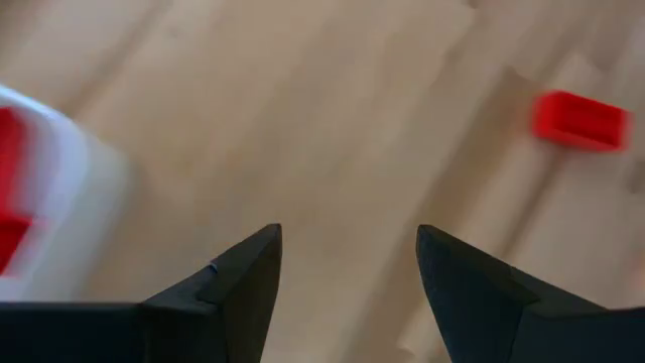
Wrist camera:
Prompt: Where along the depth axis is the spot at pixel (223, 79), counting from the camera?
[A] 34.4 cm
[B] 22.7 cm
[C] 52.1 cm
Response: B

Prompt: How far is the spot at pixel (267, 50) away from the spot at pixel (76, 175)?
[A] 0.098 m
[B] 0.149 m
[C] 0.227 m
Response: B

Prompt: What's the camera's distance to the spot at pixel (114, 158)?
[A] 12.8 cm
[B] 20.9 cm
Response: B

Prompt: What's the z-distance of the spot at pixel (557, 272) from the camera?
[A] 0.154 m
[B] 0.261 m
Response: B

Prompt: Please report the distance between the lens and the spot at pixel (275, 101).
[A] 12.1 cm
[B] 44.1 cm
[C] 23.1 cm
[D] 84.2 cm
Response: C

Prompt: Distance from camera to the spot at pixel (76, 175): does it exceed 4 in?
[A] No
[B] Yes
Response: B

